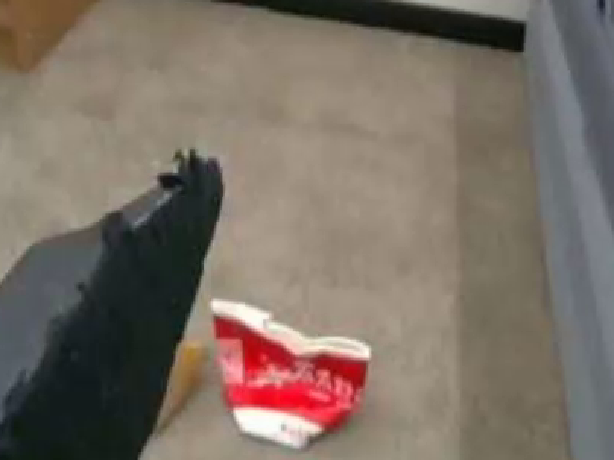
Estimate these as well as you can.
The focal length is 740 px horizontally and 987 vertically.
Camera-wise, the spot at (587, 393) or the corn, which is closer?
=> I can't tell, because I don't see any corn.
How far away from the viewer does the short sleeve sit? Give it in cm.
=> I'd need a view that shows the short sleeve, and this one doesn't.
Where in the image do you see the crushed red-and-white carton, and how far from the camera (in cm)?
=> (288, 377), 78 cm
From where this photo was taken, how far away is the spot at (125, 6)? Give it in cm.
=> 147 cm
